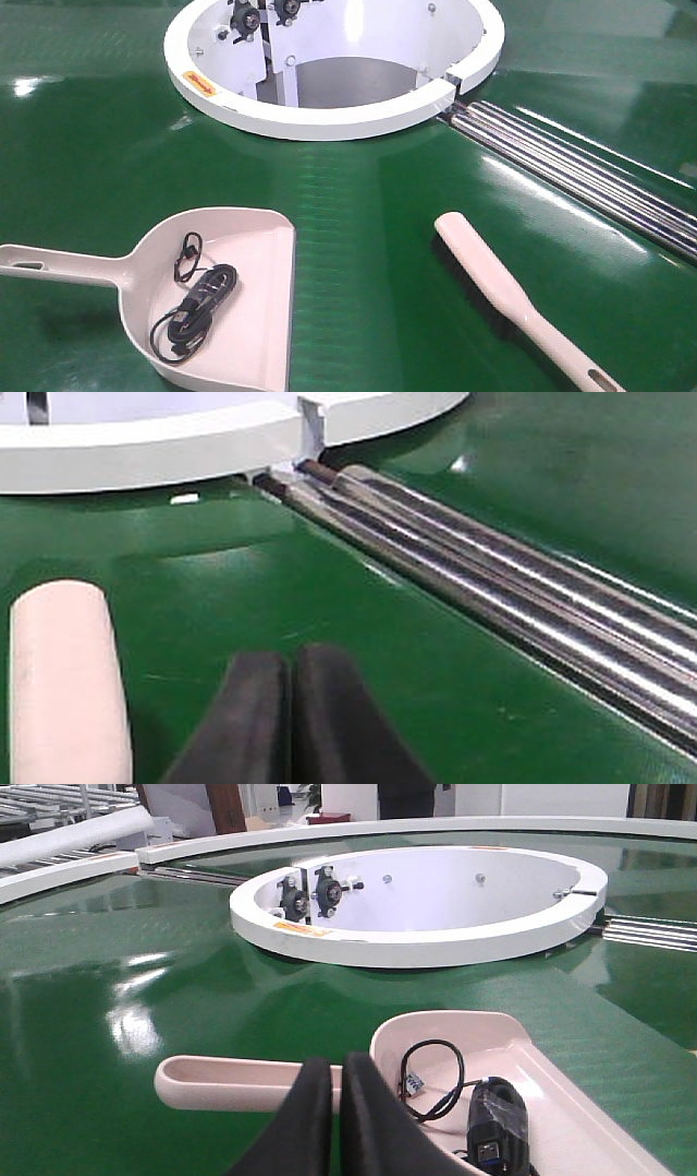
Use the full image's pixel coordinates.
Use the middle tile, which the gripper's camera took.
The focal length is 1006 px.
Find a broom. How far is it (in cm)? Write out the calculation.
Position in the image: (73, 721)
Opposite edges: (9, 750), (130, 744)
Size in pixels = sqrt((130 - 9)^2 + (750 - 744)^2) = 121 px
Physical size: about 4.0 cm
Depth = focal length * physical size / size in pixels = 1006 * 4.0 / 121 = 33.3 cm
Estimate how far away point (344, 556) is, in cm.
57.4
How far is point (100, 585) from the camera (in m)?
0.536
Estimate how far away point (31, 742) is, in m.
0.316
